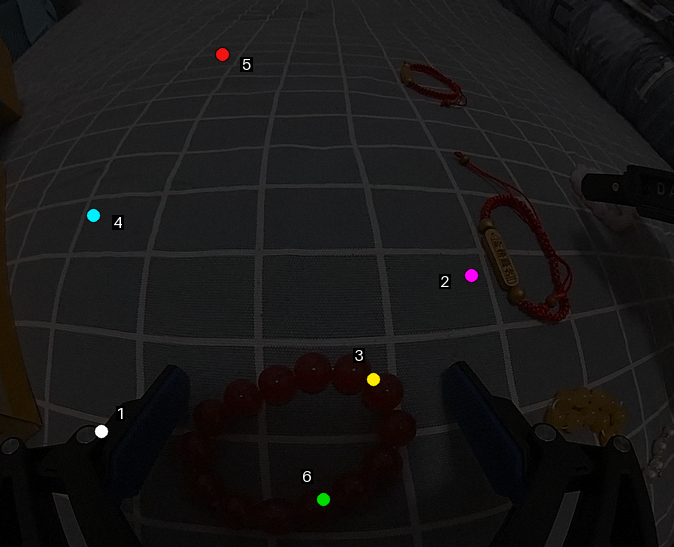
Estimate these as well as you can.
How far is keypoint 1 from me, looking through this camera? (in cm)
5.9 cm
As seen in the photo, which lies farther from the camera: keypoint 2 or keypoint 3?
keypoint 2
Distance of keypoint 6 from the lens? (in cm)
8.3 cm
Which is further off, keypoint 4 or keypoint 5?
keypoint 5
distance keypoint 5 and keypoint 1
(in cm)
33.7 cm
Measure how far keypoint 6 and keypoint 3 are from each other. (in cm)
4.5 cm
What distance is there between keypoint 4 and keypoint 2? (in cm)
18.8 cm
